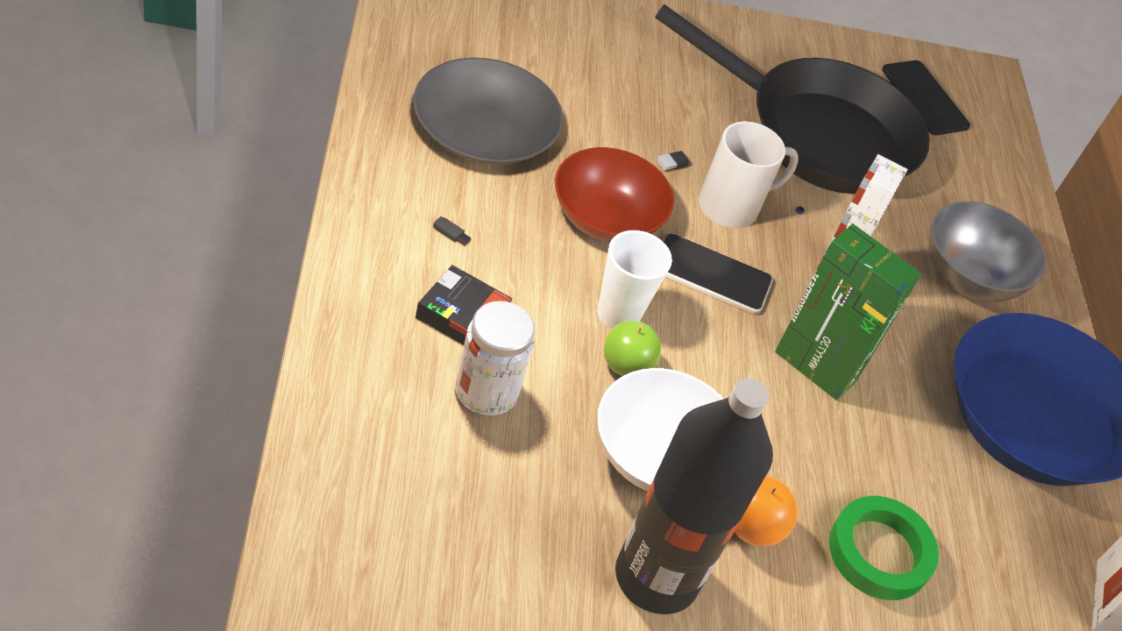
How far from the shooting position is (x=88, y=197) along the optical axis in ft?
8.878

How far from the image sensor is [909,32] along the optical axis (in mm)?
3612

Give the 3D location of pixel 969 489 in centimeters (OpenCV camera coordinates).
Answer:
(45.3, 19.3, 152.5)

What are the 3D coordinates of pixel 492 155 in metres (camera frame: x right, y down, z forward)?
(-0.085, -0.198, 1.704)

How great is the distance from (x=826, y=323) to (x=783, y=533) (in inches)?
10.12

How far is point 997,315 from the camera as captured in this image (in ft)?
5.392

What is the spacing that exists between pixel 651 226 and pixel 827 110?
390mm

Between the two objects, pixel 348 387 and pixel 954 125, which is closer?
pixel 348 387

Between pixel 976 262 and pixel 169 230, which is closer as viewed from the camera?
pixel 976 262

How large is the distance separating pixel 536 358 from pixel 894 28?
241.4cm

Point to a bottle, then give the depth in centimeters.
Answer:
[696, 500], 119.7 centimeters

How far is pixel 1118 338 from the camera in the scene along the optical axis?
202.7 centimetres

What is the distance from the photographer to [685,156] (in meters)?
1.760

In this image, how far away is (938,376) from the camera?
5.325 feet

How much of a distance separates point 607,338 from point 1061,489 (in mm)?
544

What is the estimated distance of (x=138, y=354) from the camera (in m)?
2.497

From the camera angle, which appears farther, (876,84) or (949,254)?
(876,84)

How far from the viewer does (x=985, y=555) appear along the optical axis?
1472 millimetres
